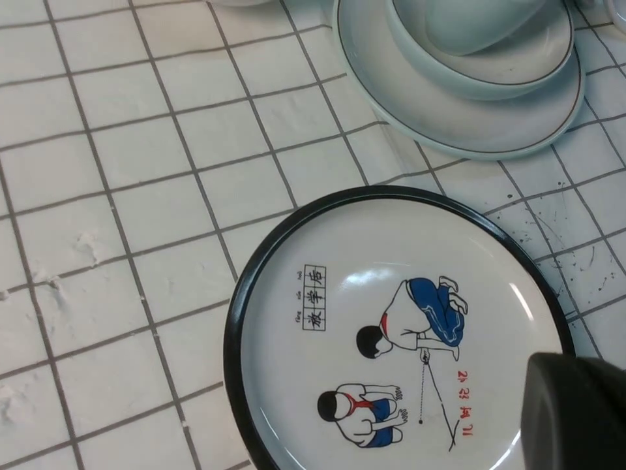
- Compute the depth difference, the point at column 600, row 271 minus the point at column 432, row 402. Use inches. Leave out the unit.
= 2.3
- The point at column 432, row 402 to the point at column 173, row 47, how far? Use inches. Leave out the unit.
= 10.3
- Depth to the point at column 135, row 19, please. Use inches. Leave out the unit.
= 14.8
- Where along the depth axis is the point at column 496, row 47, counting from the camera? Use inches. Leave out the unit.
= 15.9
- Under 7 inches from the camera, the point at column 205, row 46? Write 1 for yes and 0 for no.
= 0
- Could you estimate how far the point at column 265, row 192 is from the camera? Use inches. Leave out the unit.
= 13.6
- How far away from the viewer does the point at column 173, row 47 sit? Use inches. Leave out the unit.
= 14.7
